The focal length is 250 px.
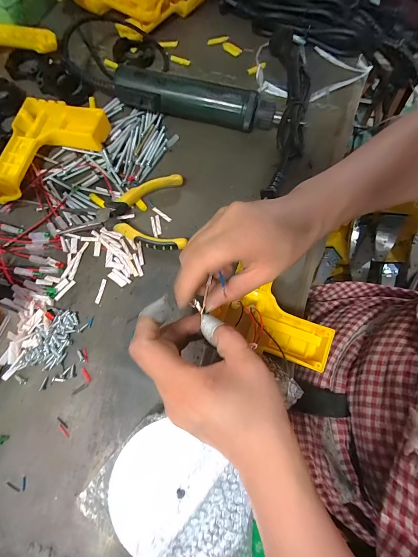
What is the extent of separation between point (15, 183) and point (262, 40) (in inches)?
16.59

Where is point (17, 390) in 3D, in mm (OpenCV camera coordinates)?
(-193, 113, 232)

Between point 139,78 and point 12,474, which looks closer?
point 12,474

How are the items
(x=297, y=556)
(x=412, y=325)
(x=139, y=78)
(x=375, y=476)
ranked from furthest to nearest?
(x=139, y=78) > (x=412, y=325) > (x=375, y=476) > (x=297, y=556)

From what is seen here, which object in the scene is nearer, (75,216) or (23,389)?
(23,389)

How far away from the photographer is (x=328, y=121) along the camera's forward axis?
1.242 feet

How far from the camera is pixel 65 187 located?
0.321m

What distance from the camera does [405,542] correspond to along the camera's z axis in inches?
5.94

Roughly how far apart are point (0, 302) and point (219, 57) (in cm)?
47.6

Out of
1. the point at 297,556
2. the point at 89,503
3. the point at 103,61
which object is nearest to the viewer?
the point at 297,556

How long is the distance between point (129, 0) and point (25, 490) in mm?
637

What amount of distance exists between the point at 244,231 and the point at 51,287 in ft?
0.747

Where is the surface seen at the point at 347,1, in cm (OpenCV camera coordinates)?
(20.6, -41.3, 43.8)

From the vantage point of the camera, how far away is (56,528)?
0.193 meters

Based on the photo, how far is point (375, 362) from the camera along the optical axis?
0.252 meters

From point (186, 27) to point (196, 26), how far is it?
0.65 inches

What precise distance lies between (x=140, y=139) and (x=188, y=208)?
0.121m

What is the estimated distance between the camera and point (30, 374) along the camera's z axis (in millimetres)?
237

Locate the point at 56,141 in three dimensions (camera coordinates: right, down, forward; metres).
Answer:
(-0.197, -0.172, 0.330)

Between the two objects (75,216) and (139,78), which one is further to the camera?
(139,78)

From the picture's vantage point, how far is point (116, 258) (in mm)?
288

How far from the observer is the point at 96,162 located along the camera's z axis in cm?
33.5

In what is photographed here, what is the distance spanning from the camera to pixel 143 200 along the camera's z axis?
0.319 m
